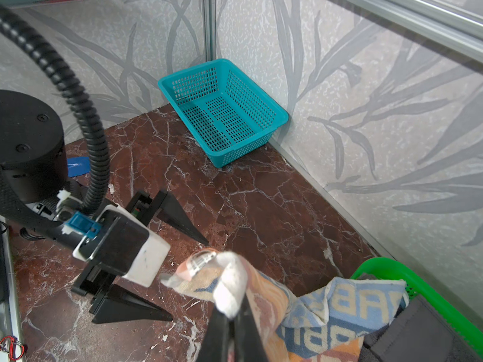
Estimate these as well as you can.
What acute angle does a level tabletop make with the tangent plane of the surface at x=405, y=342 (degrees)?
13°
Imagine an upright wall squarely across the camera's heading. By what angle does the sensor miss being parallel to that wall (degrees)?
56°
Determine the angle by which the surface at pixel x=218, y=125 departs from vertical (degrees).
90°
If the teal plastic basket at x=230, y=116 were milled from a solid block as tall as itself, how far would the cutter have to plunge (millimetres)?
102 mm
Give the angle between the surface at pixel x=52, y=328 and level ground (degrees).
0°
